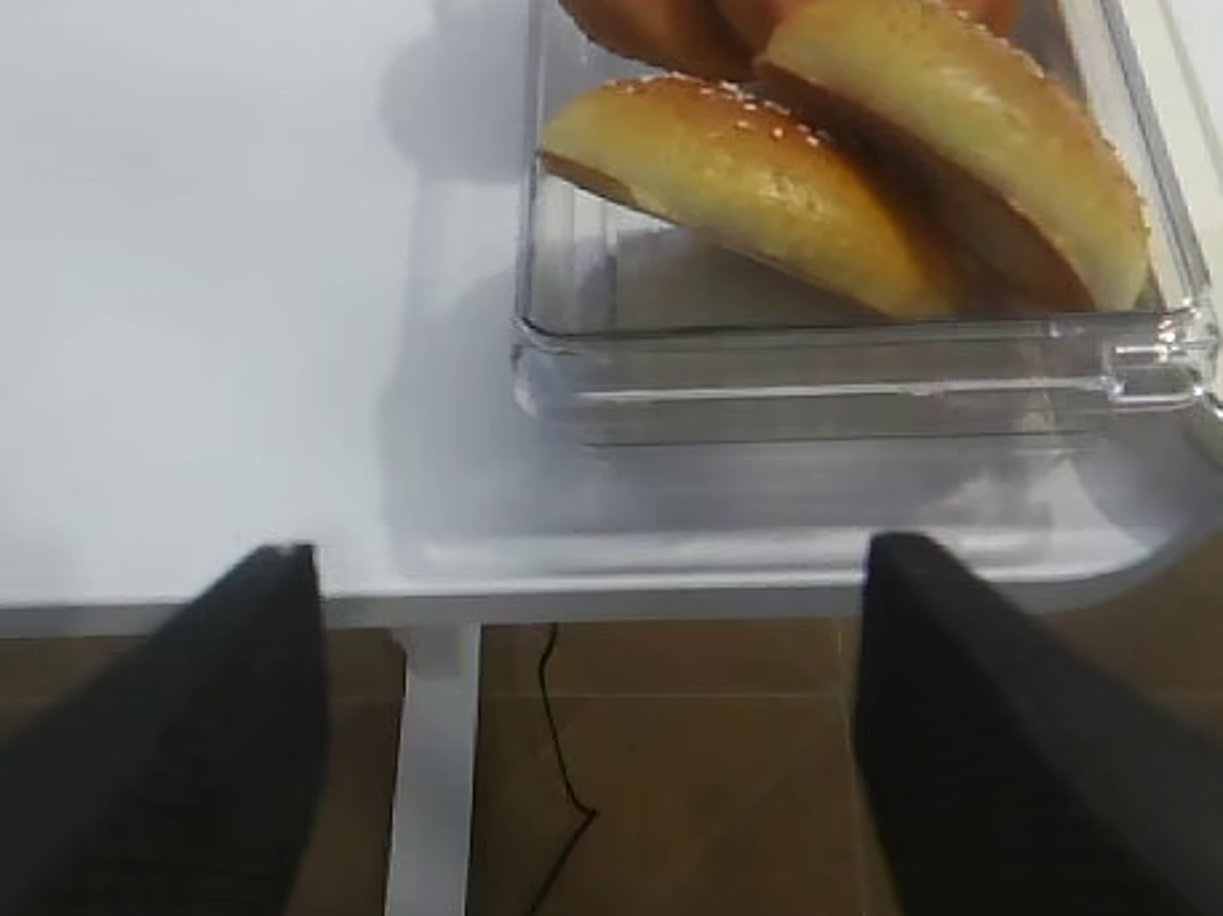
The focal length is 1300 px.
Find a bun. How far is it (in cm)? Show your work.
Position in the image: (708, 158)
Opposite edges: (573, 102), (957, 264)
Span in the image = √((957 − 573)² + (264 − 102)²) = 417 px
True span ≈ 8.2 cm
Depth = focal length × true span / span in the image = 1300 × 8.2 / 417 = 25.6 cm
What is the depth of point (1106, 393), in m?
0.259
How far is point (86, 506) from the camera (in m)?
0.306
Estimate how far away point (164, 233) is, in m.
0.352
